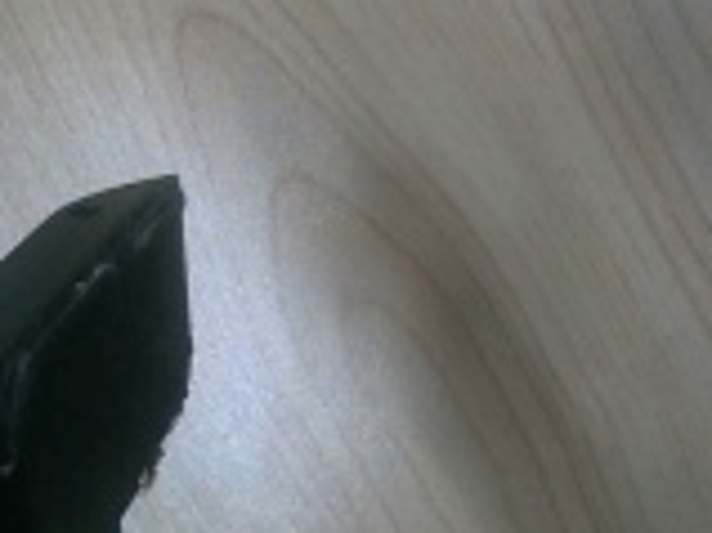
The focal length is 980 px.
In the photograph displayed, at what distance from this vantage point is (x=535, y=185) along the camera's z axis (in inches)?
5.94

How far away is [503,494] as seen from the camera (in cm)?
15.6

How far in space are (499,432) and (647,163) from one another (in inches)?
1.90

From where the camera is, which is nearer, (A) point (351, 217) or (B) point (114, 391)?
(B) point (114, 391)

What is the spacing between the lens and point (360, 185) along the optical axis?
153 mm

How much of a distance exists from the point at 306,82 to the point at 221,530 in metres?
0.07

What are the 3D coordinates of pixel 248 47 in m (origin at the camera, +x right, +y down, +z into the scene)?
(-0.017, -0.035, 0.153)

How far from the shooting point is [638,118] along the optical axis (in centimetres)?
14.8

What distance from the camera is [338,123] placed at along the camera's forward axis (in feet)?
0.50

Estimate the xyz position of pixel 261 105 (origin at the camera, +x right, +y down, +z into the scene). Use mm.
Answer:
(-14, -26, 154)

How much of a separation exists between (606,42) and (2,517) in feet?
0.37

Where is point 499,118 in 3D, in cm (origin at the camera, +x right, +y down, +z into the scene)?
(2.3, -2.3, 15.0)

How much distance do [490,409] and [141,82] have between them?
0.07m

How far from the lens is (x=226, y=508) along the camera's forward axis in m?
0.16

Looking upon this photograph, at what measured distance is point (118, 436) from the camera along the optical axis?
8.6cm

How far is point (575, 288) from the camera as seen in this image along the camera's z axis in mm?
152

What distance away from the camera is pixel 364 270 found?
0.15 m

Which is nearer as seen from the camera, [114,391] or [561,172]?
[114,391]

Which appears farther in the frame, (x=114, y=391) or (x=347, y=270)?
(x=347, y=270)

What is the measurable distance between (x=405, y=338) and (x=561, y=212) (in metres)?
0.03

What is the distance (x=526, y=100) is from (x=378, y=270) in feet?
0.12
